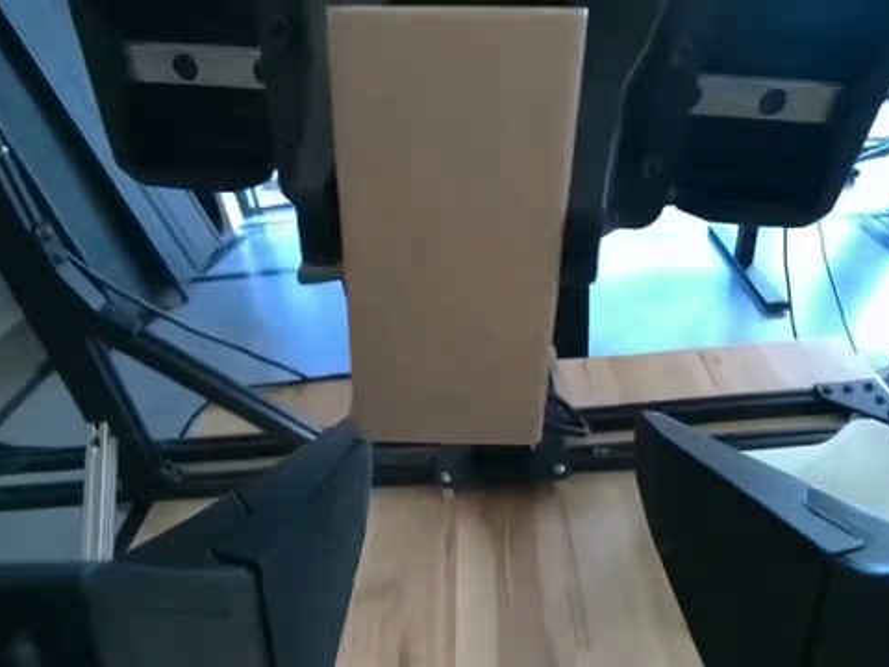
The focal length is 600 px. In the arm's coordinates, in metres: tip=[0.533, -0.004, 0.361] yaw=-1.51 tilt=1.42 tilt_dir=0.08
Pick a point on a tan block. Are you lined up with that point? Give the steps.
Tan block: pixel (450, 221)
Where the gripper would land, going straight down: below the picture
Gap right in the picture ≈ -0.006 m
Gap up in the picture ≈ -0.008 m (as if seen from straight overhead; perspective puts the point's pixel above the landing spot)
Picture right, in the arm's axes = (cos(yaw), sin(yaw)) = (cos(-1.51), sin(-1.51)) = (0.061, -0.998)
Picture up, in the arm's axes = (-sin(yaw), cos(yaw)) = (0.998, 0.061)
Move = gap right * picture right + gap up * picture up = -0.006 * (0.061, -0.998) + (-0.008) * (0.998, 0.061) = (-0.008, 0.006) m
Target = tip + move = (0.533, -0.004) + (-0.008, 0.006) = (0.525, 0.002) m
Length of the move = sqrt((-0.008)^2 + 0.006^2) = 0.010 m
Lined up (within 0.02 m)? 0.010 < 0.02, so yes
